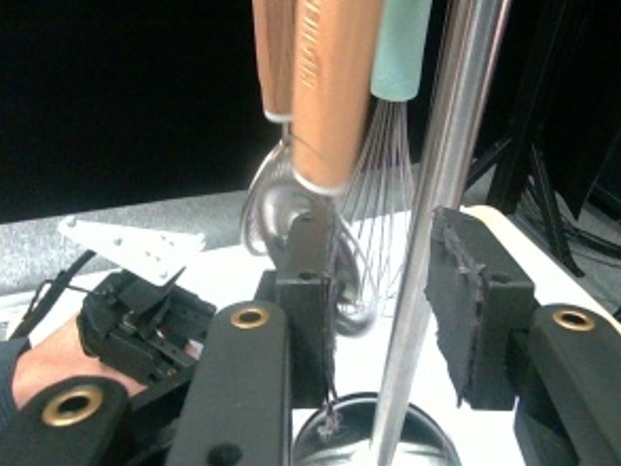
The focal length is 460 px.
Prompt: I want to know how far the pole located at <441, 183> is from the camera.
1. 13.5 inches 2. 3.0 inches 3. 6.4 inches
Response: 3. 6.4 inches

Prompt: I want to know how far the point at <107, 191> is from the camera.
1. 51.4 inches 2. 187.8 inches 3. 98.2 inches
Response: 1. 51.4 inches

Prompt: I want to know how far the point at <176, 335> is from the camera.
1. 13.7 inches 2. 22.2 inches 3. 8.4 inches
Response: 1. 13.7 inches

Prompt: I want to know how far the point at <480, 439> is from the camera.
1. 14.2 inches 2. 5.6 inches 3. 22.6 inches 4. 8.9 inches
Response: 1. 14.2 inches

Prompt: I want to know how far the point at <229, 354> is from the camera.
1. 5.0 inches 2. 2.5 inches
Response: 2. 2.5 inches

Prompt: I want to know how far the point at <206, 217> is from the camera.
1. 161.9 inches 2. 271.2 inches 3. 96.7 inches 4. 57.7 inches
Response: 4. 57.7 inches

